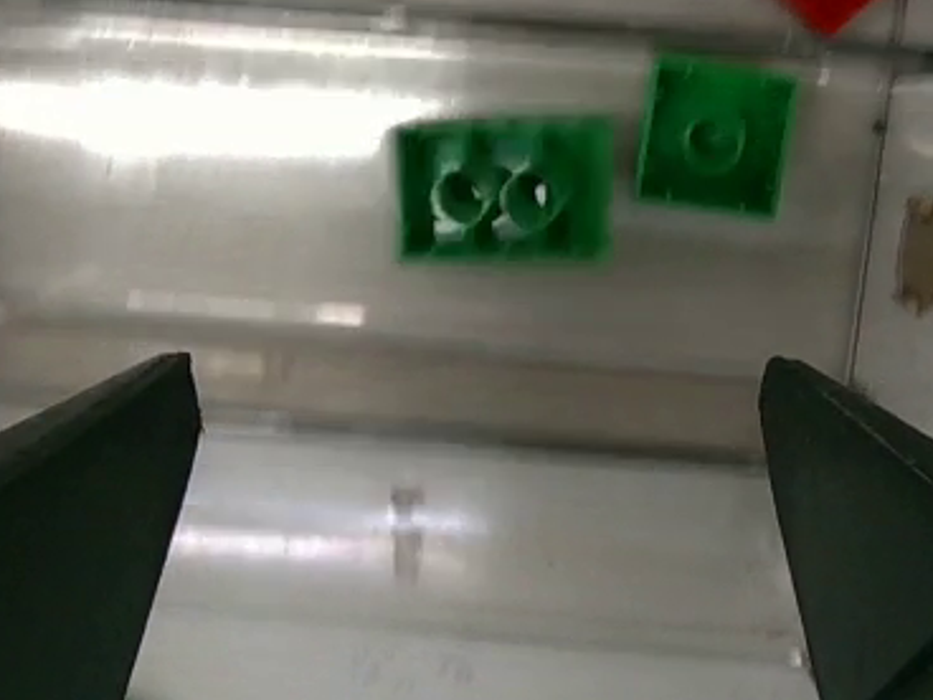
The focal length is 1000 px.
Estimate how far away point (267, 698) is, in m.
0.269
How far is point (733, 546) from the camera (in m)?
0.257
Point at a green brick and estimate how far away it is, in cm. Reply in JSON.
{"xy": [495, 186], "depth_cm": 21.8}
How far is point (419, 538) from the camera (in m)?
0.259
